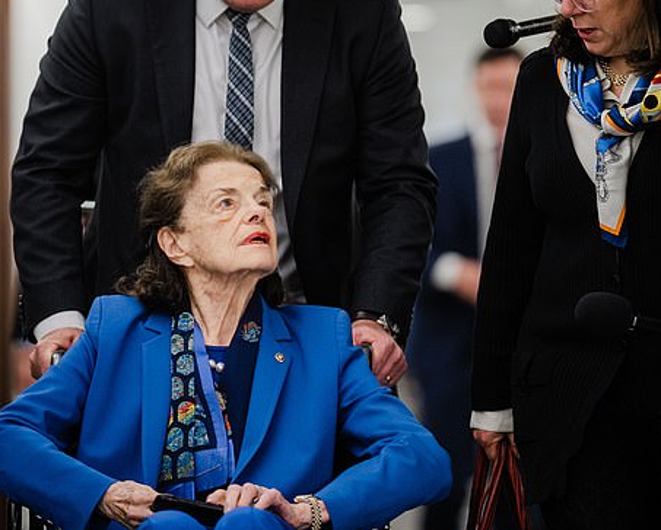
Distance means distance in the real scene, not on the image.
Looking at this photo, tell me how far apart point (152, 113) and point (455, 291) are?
4150 millimetres

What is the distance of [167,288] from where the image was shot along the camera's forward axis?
5.63m

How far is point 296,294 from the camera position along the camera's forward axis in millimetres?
6123

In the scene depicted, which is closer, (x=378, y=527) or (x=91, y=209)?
(x=378, y=527)

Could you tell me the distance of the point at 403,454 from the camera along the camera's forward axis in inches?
207

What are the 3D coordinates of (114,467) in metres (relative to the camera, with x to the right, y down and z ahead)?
(-0.39, 0.36, 5.35)

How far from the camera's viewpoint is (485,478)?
5.66m

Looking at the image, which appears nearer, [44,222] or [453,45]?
[44,222]

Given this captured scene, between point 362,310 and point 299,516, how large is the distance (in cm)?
86

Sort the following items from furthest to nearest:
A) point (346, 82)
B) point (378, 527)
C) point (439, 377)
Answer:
1. point (439, 377)
2. point (346, 82)
3. point (378, 527)

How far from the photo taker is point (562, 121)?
5.38 metres

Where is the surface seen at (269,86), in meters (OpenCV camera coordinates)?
(-0.12, -0.36, 6.06)

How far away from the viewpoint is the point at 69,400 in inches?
213

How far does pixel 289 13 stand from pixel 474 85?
495cm

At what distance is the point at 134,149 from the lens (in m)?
6.08

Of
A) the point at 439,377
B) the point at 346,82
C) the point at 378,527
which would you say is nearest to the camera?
the point at 378,527

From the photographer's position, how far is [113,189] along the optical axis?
243 inches

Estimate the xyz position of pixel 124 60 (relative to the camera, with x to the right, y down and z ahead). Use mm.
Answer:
(-420, -417, 6096)

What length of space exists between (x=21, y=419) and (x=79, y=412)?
0.19m

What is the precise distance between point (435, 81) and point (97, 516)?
6475mm

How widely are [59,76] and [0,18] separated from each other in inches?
223

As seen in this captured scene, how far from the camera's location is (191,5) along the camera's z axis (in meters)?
6.11

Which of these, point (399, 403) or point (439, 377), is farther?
point (439, 377)
